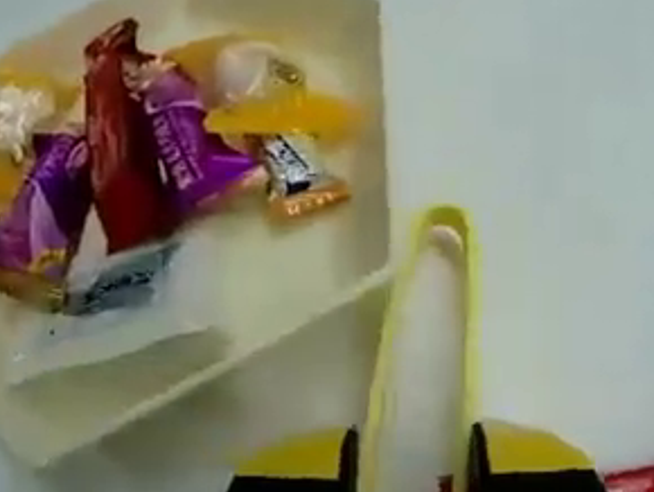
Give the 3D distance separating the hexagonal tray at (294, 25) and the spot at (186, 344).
roughly 13.7cm
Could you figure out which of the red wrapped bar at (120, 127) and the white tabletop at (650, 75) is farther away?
the white tabletop
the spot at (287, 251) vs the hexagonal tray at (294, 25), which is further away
the hexagonal tray at (294, 25)
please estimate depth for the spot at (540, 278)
roughly 14.3cm
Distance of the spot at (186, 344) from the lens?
roughly 12.7cm
